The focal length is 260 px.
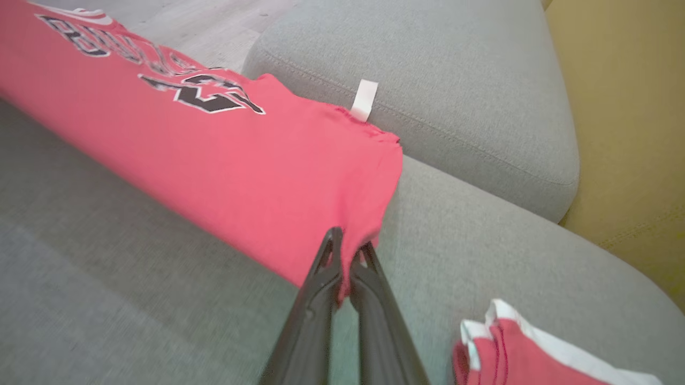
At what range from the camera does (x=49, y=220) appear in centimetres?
14.4

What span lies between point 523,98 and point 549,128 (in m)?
0.062

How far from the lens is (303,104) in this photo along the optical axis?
0.706 feet

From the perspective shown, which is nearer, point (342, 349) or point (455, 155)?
point (342, 349)

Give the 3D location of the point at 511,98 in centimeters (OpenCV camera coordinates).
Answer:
(25.4, -17.4, 39.2)

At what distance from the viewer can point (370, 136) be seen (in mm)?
202

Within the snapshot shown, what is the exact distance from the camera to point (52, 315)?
12.2 centimetres

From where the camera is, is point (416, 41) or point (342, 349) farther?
point (416, 41)

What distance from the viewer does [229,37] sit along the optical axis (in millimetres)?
944

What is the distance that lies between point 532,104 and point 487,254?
0.332 metres

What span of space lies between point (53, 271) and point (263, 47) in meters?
0.370

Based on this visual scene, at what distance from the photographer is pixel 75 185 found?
0.519ft

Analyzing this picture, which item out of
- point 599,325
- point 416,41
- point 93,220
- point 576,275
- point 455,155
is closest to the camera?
point 93,220

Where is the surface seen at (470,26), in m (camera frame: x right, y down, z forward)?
(0.238, -0.352, 0.483)

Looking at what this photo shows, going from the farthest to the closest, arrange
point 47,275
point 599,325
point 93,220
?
point 599,325 > point 93,220 > point 47,275

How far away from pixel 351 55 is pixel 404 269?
0.327 m

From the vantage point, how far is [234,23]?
0.999 m

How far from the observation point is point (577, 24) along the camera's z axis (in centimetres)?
65.3

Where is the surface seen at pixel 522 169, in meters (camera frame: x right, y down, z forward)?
(0.242, -0.060, 0.353)

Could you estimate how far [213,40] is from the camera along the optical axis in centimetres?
91.3

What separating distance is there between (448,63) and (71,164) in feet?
1.483

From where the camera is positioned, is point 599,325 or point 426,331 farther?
point 599,325

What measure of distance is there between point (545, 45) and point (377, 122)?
0.522 meters
